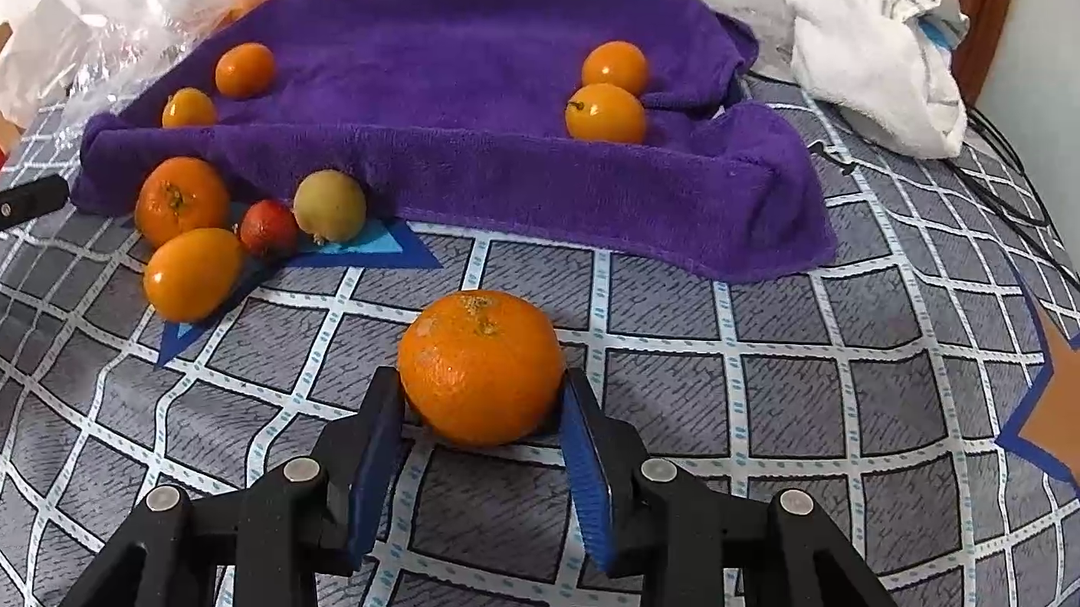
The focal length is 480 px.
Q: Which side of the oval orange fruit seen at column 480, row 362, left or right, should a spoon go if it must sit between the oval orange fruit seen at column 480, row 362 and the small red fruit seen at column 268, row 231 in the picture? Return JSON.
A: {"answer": "left"}
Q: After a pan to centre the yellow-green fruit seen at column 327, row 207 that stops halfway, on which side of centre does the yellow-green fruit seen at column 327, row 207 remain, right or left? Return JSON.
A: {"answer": "left"}
